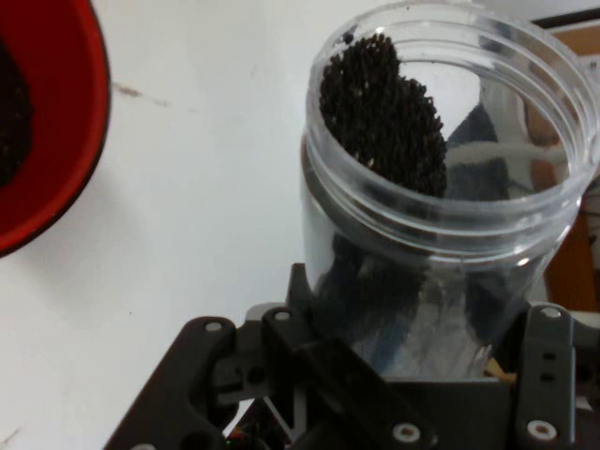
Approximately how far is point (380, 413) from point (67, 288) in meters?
0.255

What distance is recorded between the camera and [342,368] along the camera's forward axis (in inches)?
4.40

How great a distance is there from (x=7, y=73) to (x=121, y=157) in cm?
8.5

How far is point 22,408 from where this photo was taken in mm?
290

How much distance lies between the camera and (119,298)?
33.6 centimetres

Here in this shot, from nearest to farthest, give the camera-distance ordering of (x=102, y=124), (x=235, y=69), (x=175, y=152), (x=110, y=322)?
(x=102, y=124), (x=110, y=322), (x=175, y=152), (x=235, y=69)

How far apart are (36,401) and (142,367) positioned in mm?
65

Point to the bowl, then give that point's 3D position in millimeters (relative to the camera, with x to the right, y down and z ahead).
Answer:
(70, 122), at (-106, -47, 263)

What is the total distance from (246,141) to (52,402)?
0.215 m

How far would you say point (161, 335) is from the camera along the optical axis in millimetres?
358

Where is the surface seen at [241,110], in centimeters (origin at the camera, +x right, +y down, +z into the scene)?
(-4.4, -8.4, 41.8)

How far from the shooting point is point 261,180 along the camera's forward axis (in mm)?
429

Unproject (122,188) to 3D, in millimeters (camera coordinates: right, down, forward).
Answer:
(-106, -21, 339)

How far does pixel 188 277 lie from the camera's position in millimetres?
375

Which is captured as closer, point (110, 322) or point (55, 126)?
point (55, 126)

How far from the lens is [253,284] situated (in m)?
0.421

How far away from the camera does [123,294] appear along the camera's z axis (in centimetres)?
33.7

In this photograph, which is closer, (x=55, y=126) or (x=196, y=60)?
(x=55, y=126)
